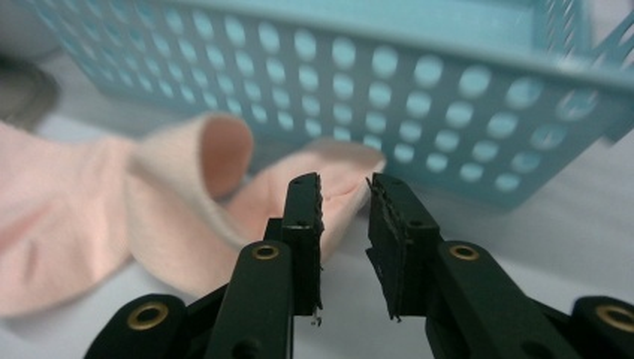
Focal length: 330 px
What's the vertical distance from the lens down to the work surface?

0.143 m

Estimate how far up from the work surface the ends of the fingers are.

0.044 m

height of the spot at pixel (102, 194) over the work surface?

0.000 m

